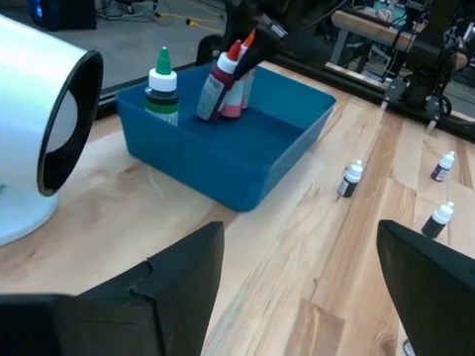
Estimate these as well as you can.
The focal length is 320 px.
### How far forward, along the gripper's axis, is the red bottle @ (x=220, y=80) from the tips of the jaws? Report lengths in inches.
13 inches

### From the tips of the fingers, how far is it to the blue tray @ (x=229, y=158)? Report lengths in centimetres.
20 centimetres

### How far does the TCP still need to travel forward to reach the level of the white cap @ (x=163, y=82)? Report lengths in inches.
9 inches

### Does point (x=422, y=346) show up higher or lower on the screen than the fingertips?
lower

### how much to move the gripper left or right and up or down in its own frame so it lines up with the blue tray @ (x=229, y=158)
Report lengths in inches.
2 inches to the left, 1 inch down

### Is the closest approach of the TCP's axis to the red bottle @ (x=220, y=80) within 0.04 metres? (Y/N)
N

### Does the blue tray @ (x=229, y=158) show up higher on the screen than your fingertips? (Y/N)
Y

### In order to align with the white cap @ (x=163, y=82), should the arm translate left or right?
left

